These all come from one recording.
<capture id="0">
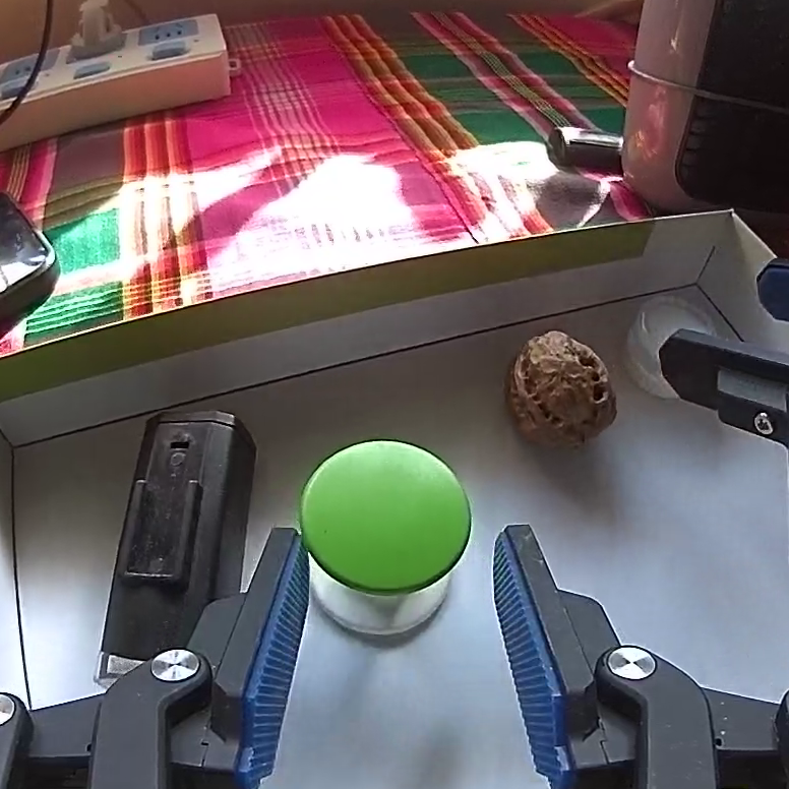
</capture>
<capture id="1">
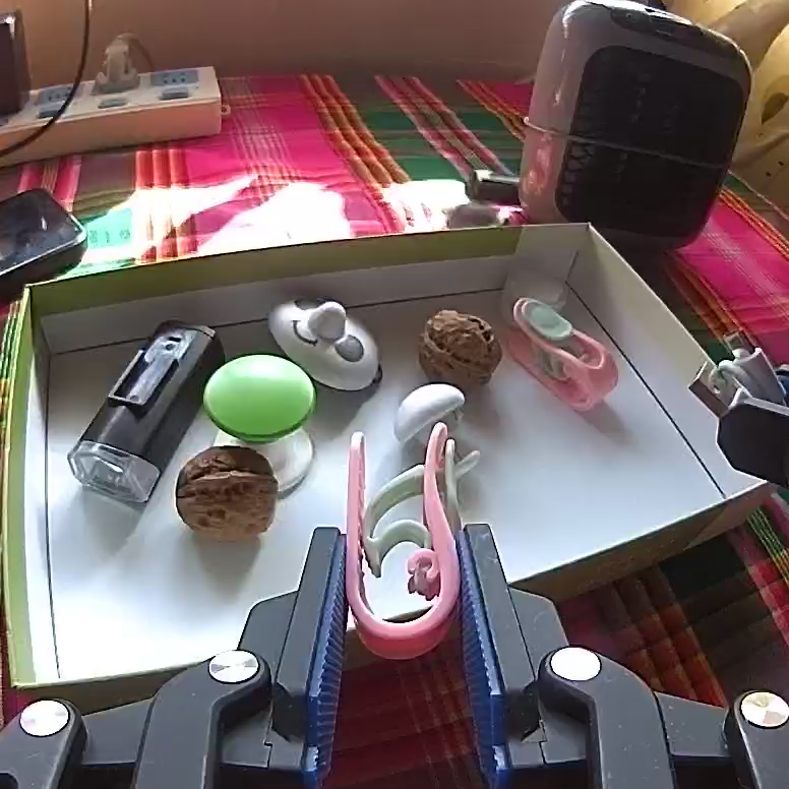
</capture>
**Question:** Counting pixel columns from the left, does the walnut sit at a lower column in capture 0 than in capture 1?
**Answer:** No.

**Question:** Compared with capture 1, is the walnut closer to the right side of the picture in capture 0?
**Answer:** Yes.

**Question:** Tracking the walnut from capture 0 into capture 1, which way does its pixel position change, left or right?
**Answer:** Left.

